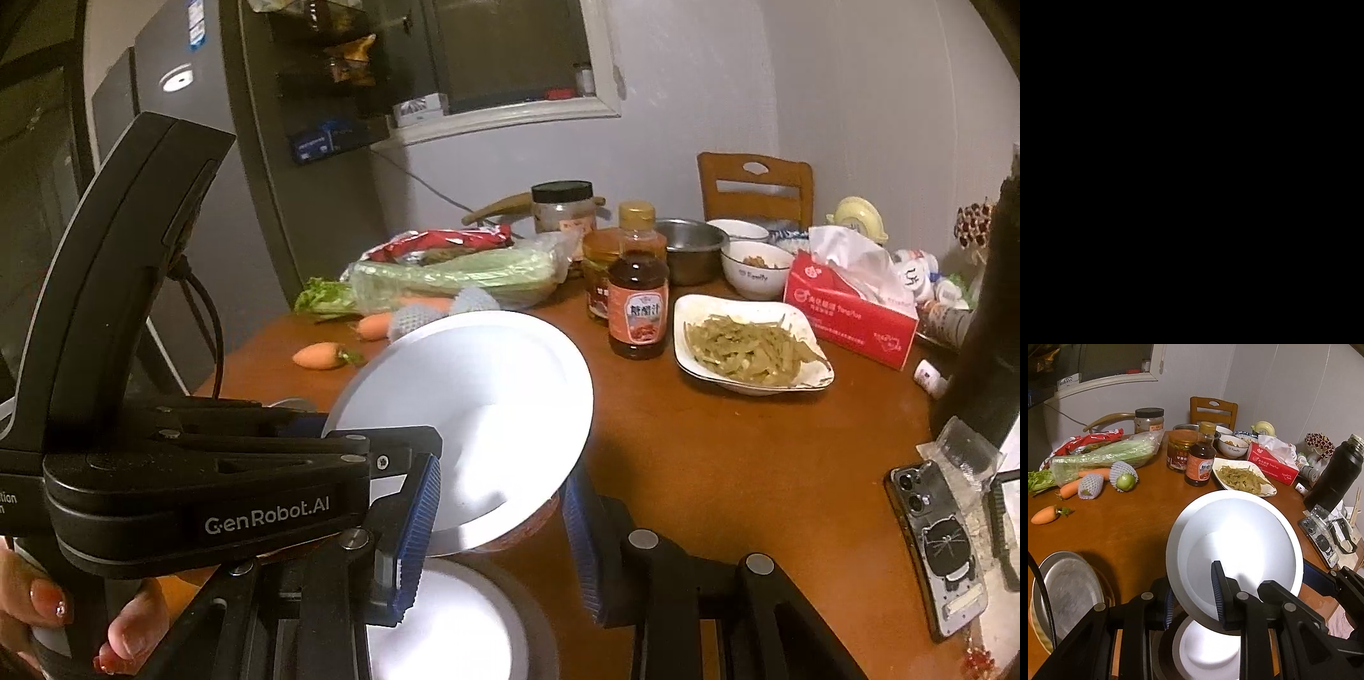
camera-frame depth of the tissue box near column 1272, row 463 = 448mm
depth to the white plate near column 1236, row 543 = 147mm
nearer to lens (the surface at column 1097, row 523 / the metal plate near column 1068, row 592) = The metal plate near column 1068, row 592
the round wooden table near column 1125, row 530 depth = 266mm
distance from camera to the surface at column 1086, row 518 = 266mm
